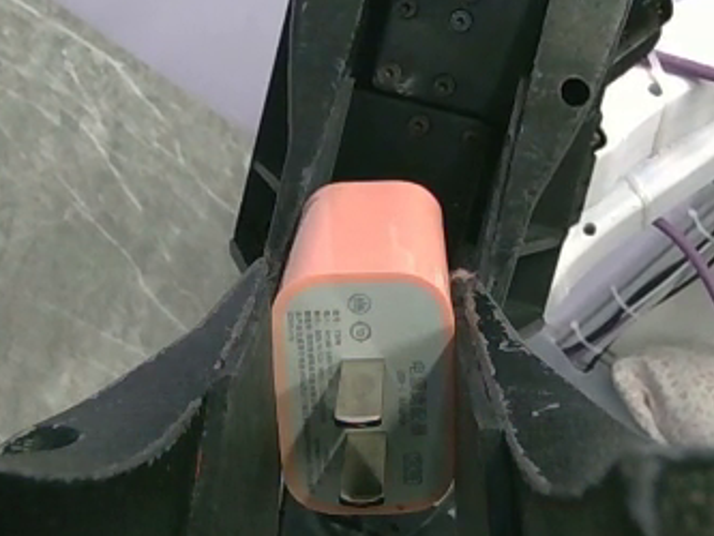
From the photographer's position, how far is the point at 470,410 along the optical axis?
88 millimetres

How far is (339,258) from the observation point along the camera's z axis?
0.125 metres

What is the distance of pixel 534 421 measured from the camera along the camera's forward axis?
0.084 metres

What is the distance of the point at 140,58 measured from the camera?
0.725 meters

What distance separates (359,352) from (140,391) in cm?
2.7

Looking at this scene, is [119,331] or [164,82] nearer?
[119,331]

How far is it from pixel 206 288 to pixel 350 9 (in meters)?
0.369

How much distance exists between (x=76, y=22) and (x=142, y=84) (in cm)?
7.4

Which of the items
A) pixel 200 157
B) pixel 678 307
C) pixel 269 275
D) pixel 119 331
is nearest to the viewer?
pixel 269 275

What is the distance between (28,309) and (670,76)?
336 millimetres

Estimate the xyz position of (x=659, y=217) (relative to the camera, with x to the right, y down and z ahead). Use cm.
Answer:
(17.3, -2.9, 46.9)

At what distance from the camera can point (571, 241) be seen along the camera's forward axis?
0.451 metres

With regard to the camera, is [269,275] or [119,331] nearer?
[269,275]

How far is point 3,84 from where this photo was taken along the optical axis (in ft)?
1.835

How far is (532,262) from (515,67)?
5.2 centimetres

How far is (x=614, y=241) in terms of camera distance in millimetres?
462

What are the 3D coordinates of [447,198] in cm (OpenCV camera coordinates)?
(2.5, -1.9, 22.6)

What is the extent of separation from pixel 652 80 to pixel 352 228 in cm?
28.0

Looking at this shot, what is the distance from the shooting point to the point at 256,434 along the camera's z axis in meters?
0.081

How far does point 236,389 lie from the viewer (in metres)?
0.094

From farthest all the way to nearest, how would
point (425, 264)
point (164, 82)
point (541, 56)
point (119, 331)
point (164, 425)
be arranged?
point (164, 82)
point (119, 331)
point (541, 56)
point (425, 264)
point (164, 425)

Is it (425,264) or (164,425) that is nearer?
(164,425)

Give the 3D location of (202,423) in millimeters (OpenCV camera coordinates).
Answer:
(-15, 15, 86)
